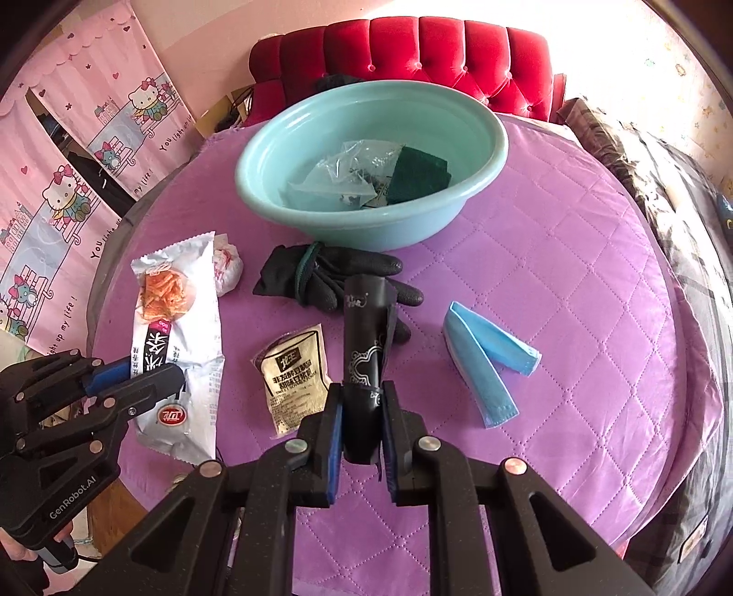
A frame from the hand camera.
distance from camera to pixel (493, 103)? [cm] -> 76.6 centimeters.
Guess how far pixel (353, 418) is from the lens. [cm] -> 10.5 centimeters.
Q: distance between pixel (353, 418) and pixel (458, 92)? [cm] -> 34.5 centimeters.
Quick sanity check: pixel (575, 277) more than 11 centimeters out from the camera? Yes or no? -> Yes.
